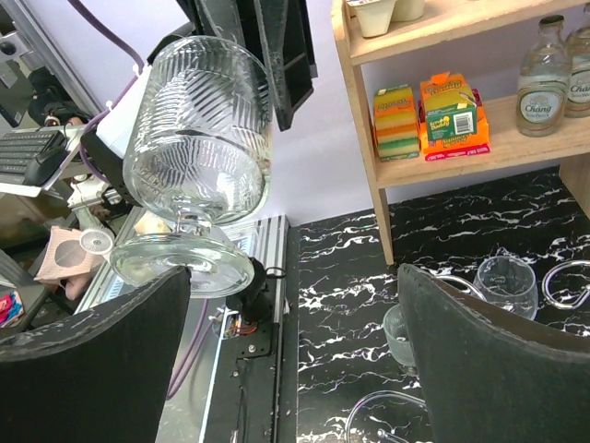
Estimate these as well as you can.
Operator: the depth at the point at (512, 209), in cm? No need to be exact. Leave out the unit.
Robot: 76
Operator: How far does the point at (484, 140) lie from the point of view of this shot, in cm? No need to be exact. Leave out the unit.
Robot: 58
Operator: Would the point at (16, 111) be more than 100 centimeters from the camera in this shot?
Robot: No
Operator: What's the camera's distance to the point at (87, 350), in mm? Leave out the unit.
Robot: 75
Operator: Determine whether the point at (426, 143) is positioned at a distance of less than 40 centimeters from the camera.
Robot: No
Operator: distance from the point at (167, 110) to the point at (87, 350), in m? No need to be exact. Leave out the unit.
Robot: 0.10
